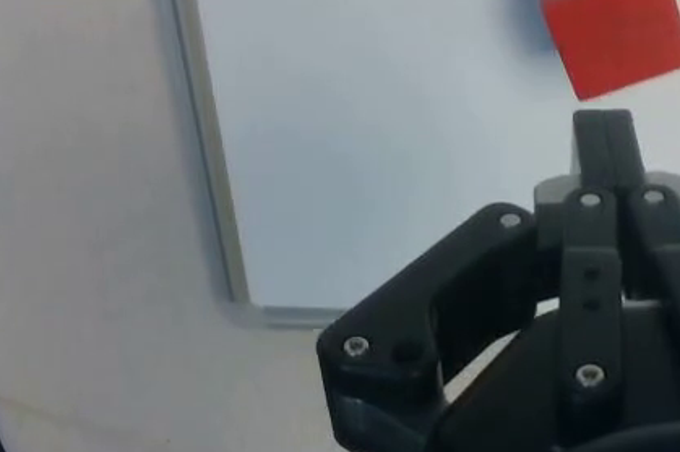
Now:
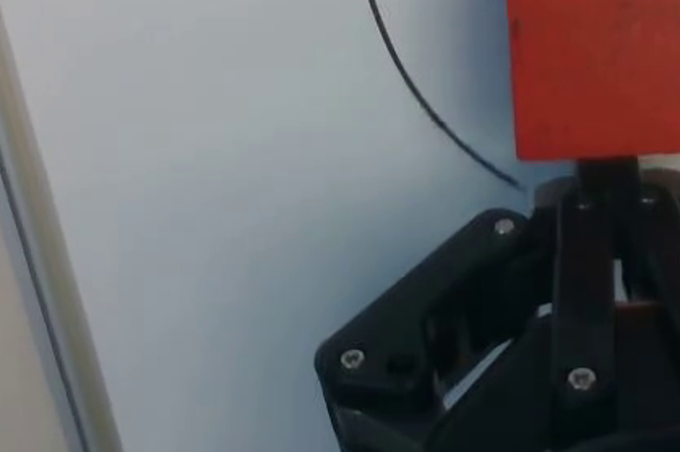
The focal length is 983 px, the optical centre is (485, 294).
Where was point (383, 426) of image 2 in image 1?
moved
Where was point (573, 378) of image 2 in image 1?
moved
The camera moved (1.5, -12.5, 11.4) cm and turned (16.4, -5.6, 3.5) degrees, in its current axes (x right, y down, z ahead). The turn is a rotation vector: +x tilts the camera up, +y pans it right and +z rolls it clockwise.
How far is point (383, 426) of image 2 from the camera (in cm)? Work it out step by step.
In image 1: it moved, so can't triangulate
Estimated depth ≈ 15.8 cm
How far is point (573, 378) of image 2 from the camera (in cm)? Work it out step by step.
In image 1: it moved, so can't triangulate
Estimated depth ≈ 14.1 cm
